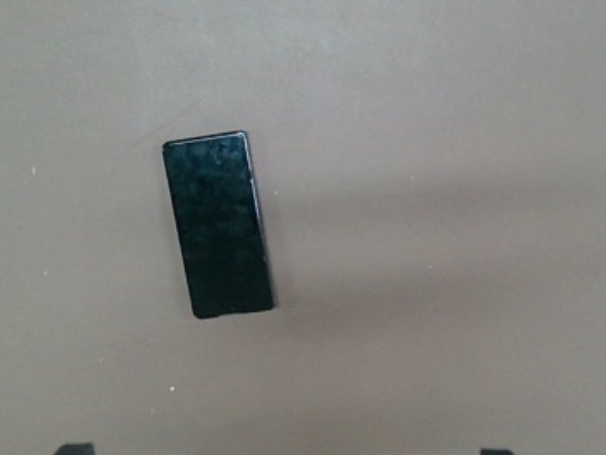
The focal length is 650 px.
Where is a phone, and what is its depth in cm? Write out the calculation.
Pixel: (207, 167)
Edge pixels: (203, 137), (234, 312)
Apparent size = sqrt((234 - 203)**2 + (312 - 137)**2) = 178 px
True size ~ 15.5 cm
Depth = focal length * true size / apparent size = 650 * 15.5 / 178 = 56.6 cm
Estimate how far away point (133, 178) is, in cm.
55.7
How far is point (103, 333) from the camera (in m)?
0.583
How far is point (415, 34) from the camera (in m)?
0.538
